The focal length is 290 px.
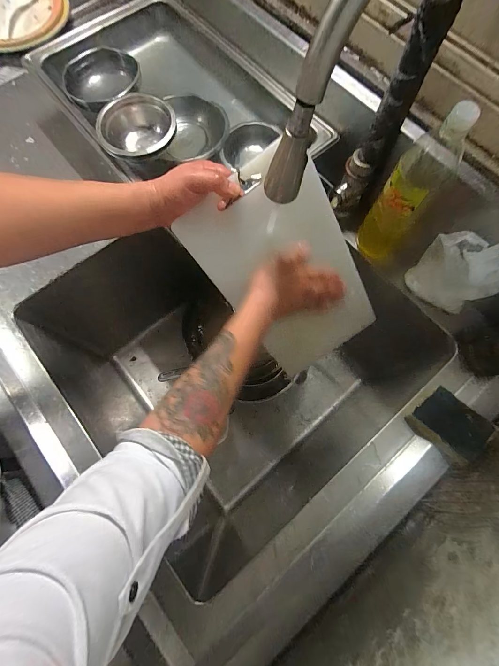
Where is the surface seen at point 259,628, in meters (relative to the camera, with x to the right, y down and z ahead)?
(0.014, 0.410, 0.397)

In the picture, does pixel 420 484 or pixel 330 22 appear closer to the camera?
pixel 330 22

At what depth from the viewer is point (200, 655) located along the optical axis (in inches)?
15.62

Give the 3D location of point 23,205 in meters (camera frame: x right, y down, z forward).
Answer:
(-0.253, -0.143, 0.321)

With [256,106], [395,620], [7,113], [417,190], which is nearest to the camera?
[395,620]

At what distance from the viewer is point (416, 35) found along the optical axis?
0.326 metres

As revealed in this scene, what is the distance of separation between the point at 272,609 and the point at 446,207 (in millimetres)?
651

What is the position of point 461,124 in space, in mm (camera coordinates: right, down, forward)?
(252, -248, 340)

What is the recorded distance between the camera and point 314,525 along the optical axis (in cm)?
44.0

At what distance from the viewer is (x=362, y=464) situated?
463mm

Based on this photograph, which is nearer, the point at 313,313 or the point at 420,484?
the point at 420,484

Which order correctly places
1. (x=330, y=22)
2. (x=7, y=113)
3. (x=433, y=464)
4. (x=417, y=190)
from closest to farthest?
(x=330, y=22) → (x=417, y=190) → (x=433, y=464) → (x=7, y=113)

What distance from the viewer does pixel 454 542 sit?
1.163ft

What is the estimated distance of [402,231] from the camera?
51.1 centimetres

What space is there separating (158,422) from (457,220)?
54.0 cm

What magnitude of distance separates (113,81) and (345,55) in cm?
44.6

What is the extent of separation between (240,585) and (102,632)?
0.294m

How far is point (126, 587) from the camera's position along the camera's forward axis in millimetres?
218

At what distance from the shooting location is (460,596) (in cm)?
29.6

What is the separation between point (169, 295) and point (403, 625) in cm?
84.5

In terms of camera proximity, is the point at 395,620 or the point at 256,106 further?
the point at 256,106

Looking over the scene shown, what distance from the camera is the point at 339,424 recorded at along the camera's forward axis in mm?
836

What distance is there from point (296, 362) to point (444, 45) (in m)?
0.540
